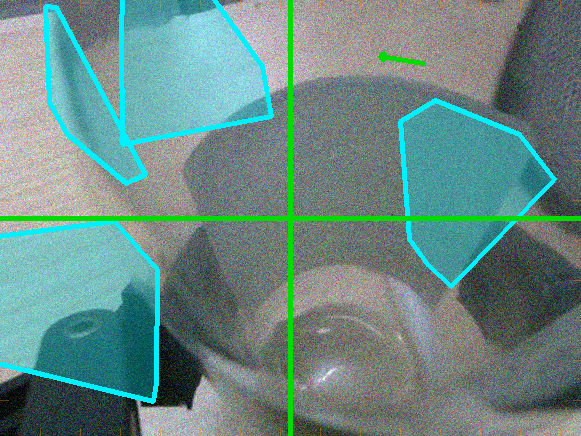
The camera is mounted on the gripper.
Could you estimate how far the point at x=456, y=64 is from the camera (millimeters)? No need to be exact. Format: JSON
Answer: {"estimate_mm": 271}
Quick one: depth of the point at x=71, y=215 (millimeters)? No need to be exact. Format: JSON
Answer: {"estimate_mm": 180}
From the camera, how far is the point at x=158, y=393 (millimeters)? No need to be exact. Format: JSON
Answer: {"estimate_mm": 70}
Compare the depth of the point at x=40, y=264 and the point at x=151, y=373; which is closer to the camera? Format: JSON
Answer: {"estimate": "point at x=151, y=373"}
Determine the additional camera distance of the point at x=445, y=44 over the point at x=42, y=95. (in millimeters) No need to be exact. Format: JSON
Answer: {"estimate_mm": 57}
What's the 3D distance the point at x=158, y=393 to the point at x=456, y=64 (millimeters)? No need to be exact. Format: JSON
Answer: {"estimate_mm": 281}
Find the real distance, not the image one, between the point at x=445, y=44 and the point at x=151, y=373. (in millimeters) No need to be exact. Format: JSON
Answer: {"estimate_mm": 304}
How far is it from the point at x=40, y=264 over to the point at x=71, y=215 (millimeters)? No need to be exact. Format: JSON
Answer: {"estimate_mm": 26}
